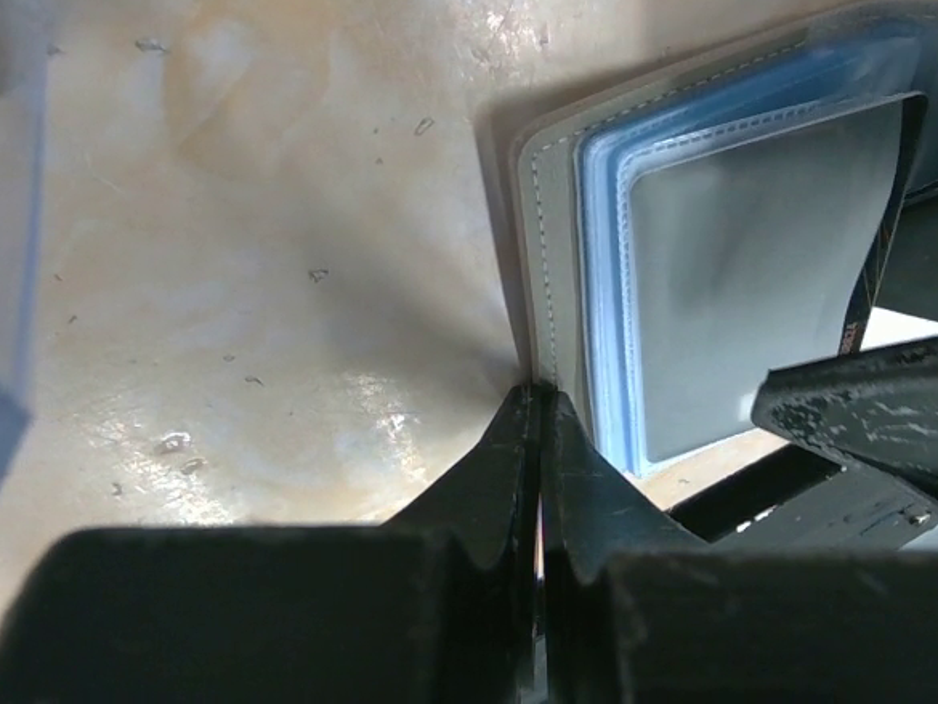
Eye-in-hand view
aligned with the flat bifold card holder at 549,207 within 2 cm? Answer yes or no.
No
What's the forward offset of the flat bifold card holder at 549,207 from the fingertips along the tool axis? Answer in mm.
10 mm
